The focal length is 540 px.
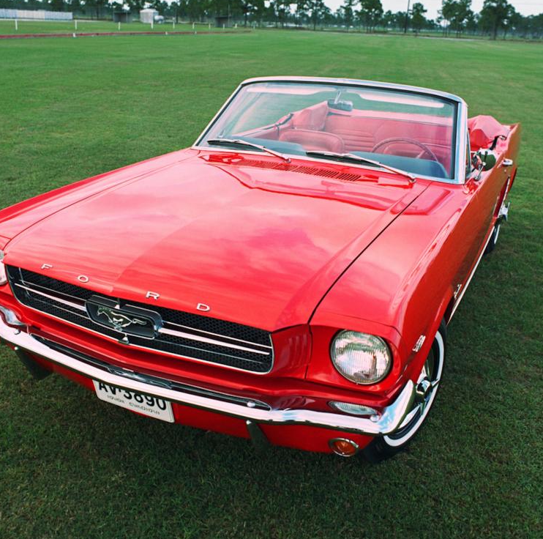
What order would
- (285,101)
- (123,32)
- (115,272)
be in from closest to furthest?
(115,272) → (285,101) → (123,32)

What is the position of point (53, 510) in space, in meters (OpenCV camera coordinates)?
(-0.83, 0.91, 2.05)

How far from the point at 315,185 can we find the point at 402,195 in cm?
43

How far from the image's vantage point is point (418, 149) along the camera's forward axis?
3.19m

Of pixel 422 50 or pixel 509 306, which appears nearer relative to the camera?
pixel 509 306

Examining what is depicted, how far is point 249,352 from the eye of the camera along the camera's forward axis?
1.87 m

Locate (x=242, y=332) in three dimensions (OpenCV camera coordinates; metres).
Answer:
(-0.10, 0.21, 1.83)

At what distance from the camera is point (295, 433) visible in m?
1.91

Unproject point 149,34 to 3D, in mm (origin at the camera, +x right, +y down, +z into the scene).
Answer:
(-9114, -17548, 39180)

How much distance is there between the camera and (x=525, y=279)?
4179mm

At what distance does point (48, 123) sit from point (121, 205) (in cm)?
695

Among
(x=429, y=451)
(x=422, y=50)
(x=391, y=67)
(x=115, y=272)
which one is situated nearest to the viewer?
(x=115, y=272)

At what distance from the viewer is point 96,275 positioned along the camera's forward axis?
1.95 m

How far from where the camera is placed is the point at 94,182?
114 inches

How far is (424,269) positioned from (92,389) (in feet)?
4.56

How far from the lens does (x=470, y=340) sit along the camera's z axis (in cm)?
331

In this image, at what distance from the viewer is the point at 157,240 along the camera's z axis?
2.10 m

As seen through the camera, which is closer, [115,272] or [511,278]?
[115,272]

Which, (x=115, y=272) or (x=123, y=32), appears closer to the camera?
(x=115, y=272)

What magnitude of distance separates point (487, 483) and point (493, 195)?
210 centimetres

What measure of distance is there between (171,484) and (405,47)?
37.6 m

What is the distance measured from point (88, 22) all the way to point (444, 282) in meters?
73.5

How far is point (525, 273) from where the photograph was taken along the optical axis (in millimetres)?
4277
